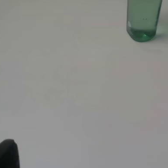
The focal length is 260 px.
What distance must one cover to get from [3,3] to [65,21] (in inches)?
6.66

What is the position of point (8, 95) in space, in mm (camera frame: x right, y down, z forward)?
(-134, 21, 474)

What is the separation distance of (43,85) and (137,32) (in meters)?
0.216

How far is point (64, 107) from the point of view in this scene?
0.453 metres

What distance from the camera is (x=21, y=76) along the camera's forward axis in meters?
0.501

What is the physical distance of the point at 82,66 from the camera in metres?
0.509

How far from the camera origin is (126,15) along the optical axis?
59.7 cm

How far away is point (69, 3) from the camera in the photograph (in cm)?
63.3

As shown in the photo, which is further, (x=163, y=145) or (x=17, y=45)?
(x=17, y=45)

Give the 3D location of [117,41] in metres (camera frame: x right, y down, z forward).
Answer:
(0.071, -0.088, 0.547)

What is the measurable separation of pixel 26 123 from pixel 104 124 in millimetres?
129

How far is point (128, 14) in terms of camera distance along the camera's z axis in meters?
0.518

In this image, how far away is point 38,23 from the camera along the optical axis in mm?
593

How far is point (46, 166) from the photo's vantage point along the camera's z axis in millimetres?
391

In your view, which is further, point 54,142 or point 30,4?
point 30,4

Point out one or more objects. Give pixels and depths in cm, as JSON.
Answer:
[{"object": "bottle", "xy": [144, 9], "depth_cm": 47.1}]

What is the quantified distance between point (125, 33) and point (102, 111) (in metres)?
0.204
